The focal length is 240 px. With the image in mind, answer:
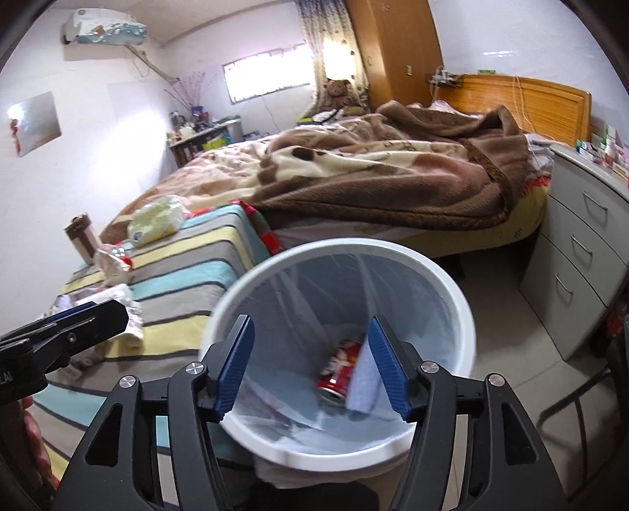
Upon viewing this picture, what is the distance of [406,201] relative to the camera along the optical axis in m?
0.49

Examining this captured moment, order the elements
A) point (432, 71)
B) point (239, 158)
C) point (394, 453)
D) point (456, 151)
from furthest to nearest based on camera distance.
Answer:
point (432, 71) > point (239, 158) > point (456, 151) > point (394, 453)

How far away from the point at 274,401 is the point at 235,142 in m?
2.50

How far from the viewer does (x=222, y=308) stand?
9.12 inches

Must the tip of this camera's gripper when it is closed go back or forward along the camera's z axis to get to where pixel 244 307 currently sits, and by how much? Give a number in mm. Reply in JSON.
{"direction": "forward", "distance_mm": 125}

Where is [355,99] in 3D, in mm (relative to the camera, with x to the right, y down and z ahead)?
(483, -1665, 2073)

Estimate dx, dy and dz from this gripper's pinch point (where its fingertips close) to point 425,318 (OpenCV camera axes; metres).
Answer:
(0.121, 0.025, 0.098)

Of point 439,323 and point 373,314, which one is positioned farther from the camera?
point 373,314

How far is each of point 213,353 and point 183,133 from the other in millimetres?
2713

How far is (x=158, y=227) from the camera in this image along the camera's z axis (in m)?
0.42

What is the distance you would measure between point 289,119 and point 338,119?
624 mm

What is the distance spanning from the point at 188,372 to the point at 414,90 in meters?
2.15

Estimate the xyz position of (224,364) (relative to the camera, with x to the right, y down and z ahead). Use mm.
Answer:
(-30, 37, 77)

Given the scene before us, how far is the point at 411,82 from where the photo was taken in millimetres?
1411

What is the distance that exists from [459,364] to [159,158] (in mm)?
2606

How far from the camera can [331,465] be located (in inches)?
4.10

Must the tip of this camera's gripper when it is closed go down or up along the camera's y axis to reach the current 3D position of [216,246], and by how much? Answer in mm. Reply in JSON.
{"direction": "up", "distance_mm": 58}

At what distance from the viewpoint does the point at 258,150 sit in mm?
1123

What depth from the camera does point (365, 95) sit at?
2.07m

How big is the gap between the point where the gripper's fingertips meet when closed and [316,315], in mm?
202

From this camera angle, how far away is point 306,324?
0.32 m

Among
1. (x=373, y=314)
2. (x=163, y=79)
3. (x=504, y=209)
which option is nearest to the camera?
(x=373, y=314)

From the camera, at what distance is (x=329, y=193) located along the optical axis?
1.680 ft

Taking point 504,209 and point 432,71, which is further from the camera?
point 432,71

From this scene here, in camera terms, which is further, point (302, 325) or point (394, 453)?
point (302, 325)

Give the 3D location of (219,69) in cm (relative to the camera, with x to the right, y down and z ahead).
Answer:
(-100.0, -212.9, 192.8)

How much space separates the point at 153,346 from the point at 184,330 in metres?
0.05
